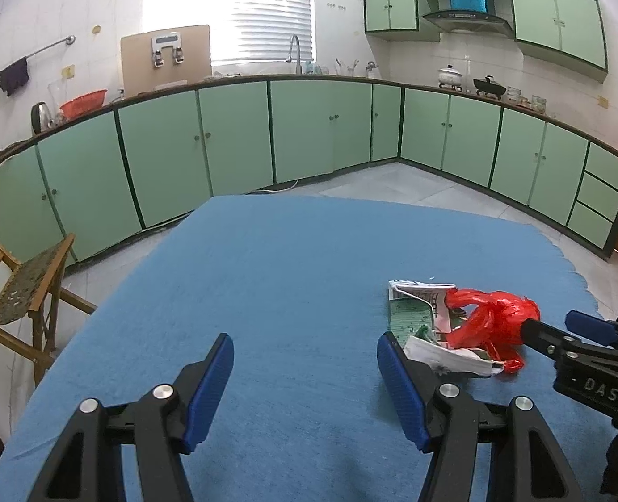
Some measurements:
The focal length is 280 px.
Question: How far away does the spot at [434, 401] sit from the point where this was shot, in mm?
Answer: About 67 mm

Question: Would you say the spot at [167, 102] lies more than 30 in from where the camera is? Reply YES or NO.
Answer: YES

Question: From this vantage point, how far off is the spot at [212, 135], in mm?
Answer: About 1248 mm

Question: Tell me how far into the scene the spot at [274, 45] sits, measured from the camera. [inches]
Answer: About 62.8 in

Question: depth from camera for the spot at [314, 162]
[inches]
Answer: About 67.9 in

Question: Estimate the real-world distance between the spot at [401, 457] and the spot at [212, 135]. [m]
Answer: About 1.440 m

